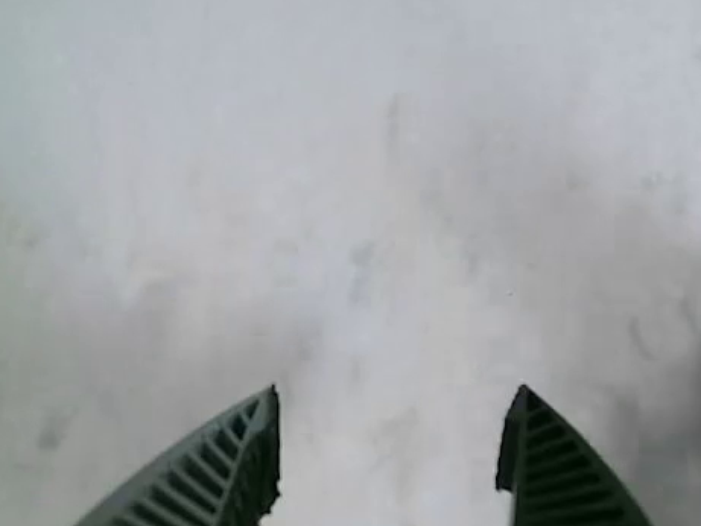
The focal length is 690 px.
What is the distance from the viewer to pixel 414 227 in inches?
7.41

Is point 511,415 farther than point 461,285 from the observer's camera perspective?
No

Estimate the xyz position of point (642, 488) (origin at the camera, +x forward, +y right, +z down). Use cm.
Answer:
(17.2, 7.1, 5.5)

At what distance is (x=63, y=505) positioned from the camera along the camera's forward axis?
0.172 m

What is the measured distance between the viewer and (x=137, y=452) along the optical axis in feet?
0.574

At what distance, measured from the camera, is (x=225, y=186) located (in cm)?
19.3

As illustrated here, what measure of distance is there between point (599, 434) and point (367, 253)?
0.241 ft

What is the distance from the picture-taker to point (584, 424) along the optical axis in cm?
17.5

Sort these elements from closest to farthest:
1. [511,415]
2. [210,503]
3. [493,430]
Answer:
[210,503], [511,415], [493,430]

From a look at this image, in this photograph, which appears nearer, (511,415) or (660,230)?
(511,415)

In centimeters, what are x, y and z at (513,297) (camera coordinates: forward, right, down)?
(18.3, 4.2, 0.9)

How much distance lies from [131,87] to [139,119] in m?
0.011

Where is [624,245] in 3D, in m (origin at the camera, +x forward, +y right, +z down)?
(0.186, 0.071, -0.004)

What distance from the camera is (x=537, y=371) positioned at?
0.178 m

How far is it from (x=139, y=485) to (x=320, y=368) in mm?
85

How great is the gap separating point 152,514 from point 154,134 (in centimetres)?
13.0

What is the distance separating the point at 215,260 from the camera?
18.7cm

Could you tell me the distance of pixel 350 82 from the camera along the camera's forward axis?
0.654 ft

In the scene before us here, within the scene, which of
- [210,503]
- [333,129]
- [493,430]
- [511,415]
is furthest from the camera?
[333,129]

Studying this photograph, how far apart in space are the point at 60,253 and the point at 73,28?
0.070 m

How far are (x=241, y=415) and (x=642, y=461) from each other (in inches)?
4.24

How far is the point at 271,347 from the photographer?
18.1cm
